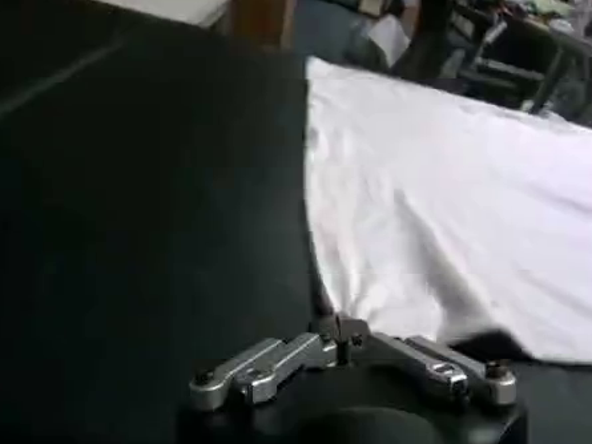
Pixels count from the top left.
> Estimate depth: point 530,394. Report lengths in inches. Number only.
8.7
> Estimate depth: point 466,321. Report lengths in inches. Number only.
9.8
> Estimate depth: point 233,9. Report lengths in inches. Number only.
45.8
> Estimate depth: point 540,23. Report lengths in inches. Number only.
75.4
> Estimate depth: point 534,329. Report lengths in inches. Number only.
10.2
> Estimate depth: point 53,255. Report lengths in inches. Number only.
9.3
